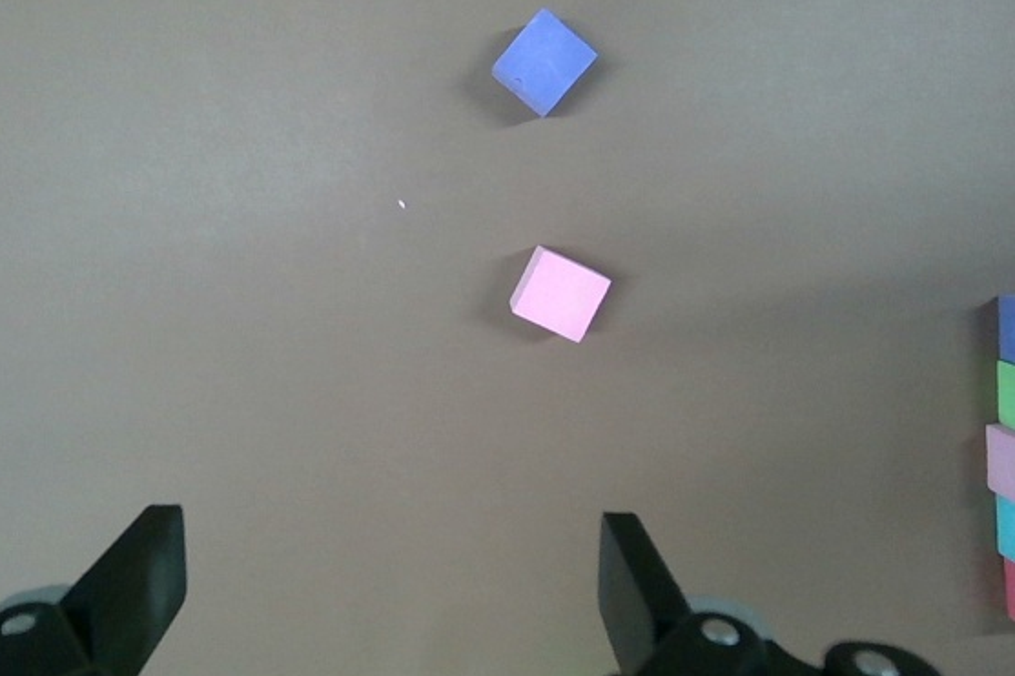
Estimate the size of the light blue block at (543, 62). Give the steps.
Physical size ≈ 6.4 cm
Opposite edges: (516, 94), (569, 32)
Size in pixels = sqrt((569 - 516)^2 + (94 - 32)^2) = 82 px
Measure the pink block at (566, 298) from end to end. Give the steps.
Physical size ≈ 6.7 cm
Opposite edges: (521, 277), (594, 311)
Size in pixels = sqrt((594 - 521)^2 + (311 - 277)^2) = 81 px
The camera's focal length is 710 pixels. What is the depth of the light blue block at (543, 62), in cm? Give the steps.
Depth = focal length * physical size / size in pixels = 710 * 6.4 / 82 = 55.4 cm
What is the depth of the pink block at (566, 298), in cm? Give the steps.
Depth = focal length * physical size / size in pixels = 710 * 6.7 / 81 = 58.7 cm
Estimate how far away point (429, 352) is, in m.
0.668
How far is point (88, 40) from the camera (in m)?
0.642
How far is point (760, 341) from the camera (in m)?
0.651
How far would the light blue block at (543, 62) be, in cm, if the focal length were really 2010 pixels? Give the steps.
Depth = focal length * physical size / size in pixels = 2010 * 6.4 / 82 = 156.9 cm
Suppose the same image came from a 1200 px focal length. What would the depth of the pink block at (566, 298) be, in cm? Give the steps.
Depth = focal length * physical size / size in pixels = 1200 * 6.7 / 81 = 99.3 cm
